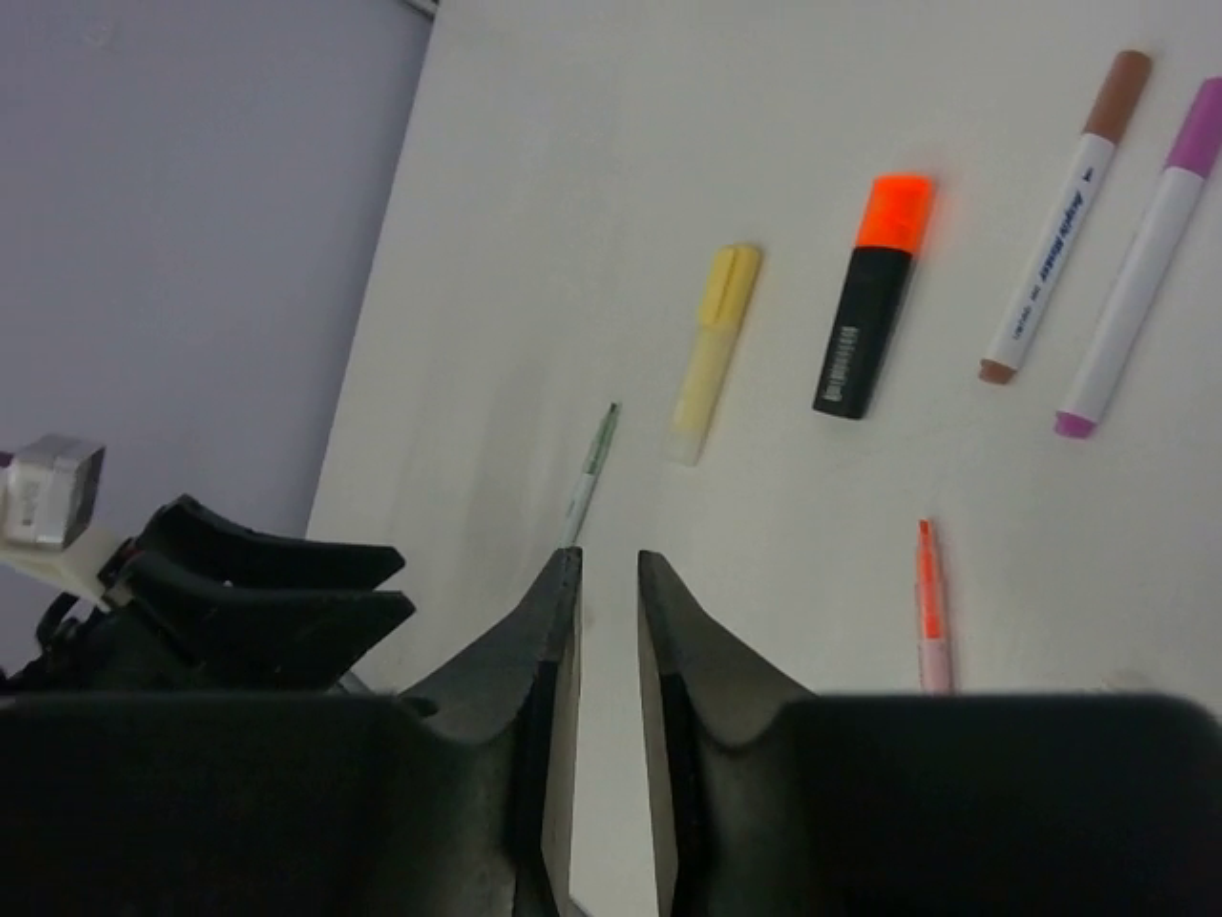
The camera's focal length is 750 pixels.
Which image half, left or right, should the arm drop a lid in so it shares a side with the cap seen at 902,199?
right

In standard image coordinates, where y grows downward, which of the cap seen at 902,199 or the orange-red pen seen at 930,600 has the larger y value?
the orange-red pen

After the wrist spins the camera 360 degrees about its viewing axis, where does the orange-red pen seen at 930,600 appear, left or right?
right

